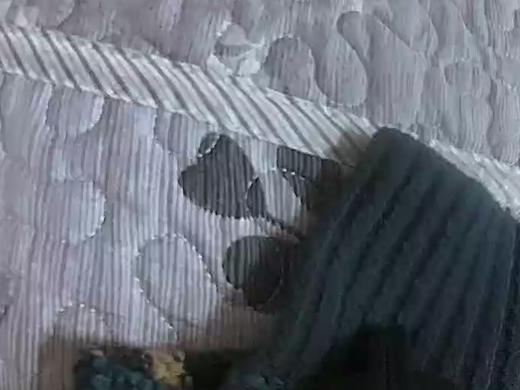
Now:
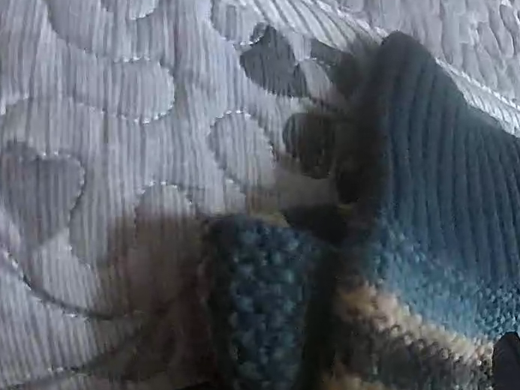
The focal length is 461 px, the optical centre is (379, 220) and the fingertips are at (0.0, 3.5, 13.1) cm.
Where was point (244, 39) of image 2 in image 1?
[190, 152]
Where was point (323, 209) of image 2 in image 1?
[230, 354]
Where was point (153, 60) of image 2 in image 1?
[86, 179]
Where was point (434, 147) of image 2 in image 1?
[403, 278]
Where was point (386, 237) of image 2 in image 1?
out of view
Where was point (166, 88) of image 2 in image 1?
[94, 209]
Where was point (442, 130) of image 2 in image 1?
[428, 255]
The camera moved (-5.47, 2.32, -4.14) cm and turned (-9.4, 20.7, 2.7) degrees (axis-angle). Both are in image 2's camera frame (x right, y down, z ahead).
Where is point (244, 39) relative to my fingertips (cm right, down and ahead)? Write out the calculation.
Same point in image 1: (190, 152)
Lens distortion: large, but it mostly cancels out here
Corrected for the turn = (190, 152) rotated by (9.4, -20.7, -2.7) degrees = (-74, 58)
Shift in x = -74 − 244 = -318 px
Pixels from centre = -74 − 379 = -453 px
Depth = (focal length × move right − pixels from centre × move ahead) / shift = (461 × (-5.47) − (-453) × (-4.14)) / (-318) = (-2521.67 − 1875.42) / (-318) = -4397.09 / (-318) = 13.8 cm
Right of the camera ≈ -4.4 cm
Down from the camera ≈ -5.9 cm
Offset = (right, down, depth) − fingertips = (-4.4, -5.9, 13.8) − (0.0, 3.5, 13.1) = (-4.4, -9.4, 0.7) cm
Between the fingers? no
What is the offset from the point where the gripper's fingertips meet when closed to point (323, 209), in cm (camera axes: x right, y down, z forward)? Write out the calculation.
Same point in image 1: (230, 354)
Lens distortion: large, but it mostly cancels out here
Corrected for the turn = (230, 354) rotated by (9.4, -20.7, -2.7) degrees = (29, 306)
Shift in x = 29 − 323 = -294 px
Pixels from centre = 29 − 379 = -350 px
Depth = (focal length × move right − pixels from centre × move ahead) / shift = (461 × (-5.47) − (-350) × (-4.14)) / (-294) = (-2521.67 − 1449) / (-294) = -3970.67 / (-294) = 13.5 cm
Right of the camera = (x − centre x) × depth / focal length = (323 − 379) × 13.5 / 461 = -1.6 cm
Down from the camera = (y − centre y) × depth / focal length = (209 − 220) × 13.5 / 461 = -0.3 cm
Offset = (right, down, depth) − fingertips = (-1.6, -0.3, 13.5) − (0.0, 3.5, 13.1) = (-1.6, -3.8, 0.4) cm
Between the fingers? no
